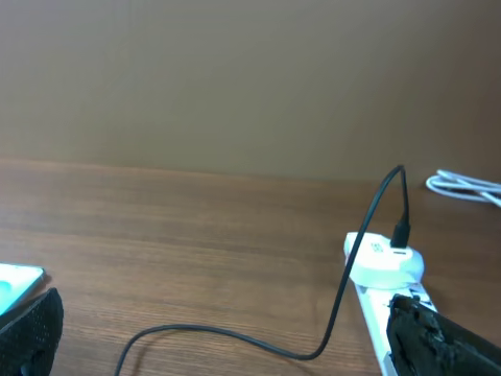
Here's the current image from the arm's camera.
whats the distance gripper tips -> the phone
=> Approximately 0.346 m
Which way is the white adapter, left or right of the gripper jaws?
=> Right
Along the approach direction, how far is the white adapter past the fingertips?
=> Approximately 0.191 m
